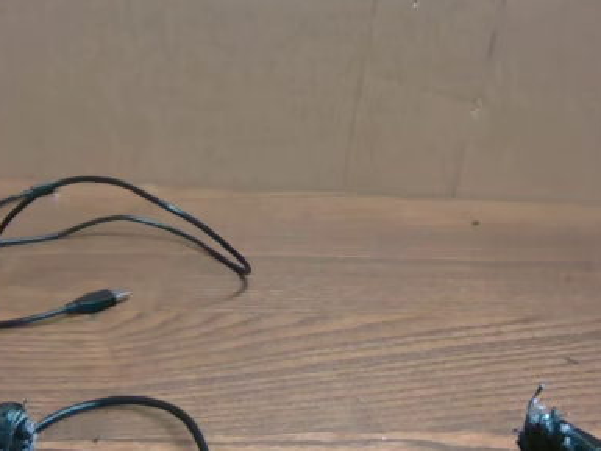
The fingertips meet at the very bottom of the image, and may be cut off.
> What is the separation between the fingertips and the small plug at (100, 300) in cm?
32.7
